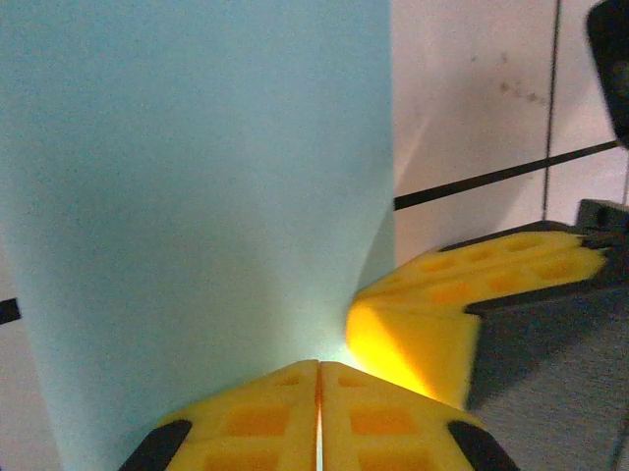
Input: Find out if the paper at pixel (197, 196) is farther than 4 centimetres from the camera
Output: Yes.
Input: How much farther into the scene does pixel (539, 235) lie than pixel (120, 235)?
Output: 3.8 centimetres.
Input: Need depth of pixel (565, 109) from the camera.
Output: 16.9 centimetres.
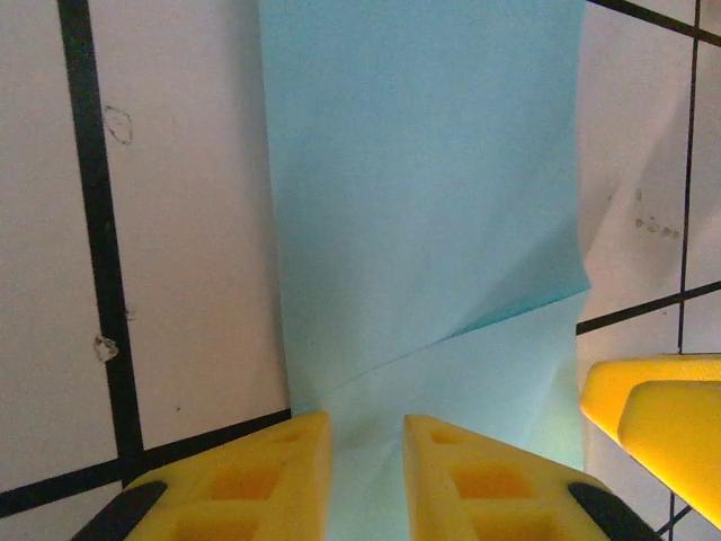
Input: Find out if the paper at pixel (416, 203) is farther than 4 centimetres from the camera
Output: Yes.
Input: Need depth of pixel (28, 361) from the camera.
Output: 6.6 centimetres.
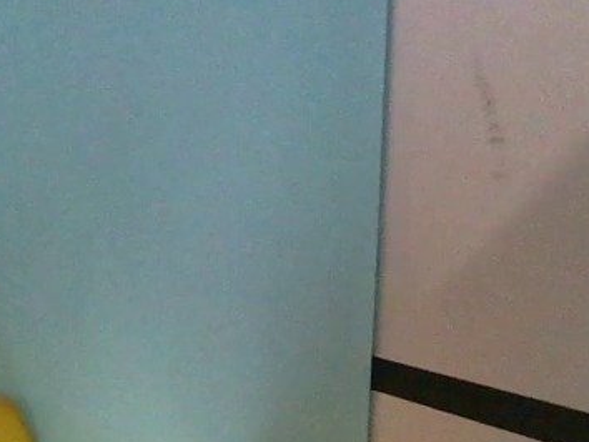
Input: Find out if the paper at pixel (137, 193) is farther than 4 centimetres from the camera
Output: Yes.
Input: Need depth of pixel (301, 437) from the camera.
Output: 8.0 centimetres.
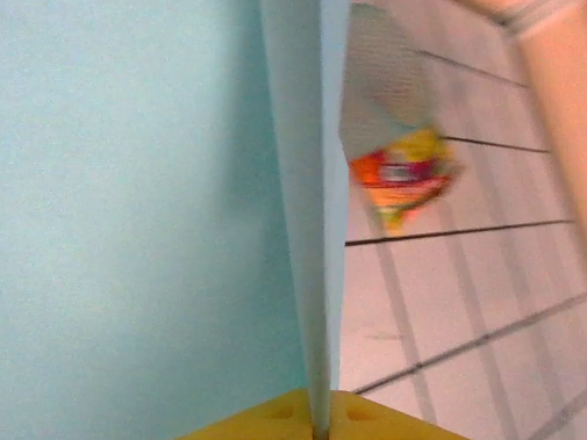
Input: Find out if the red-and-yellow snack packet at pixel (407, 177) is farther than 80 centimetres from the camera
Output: No.
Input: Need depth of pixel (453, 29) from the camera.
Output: 56.4 centimetres.
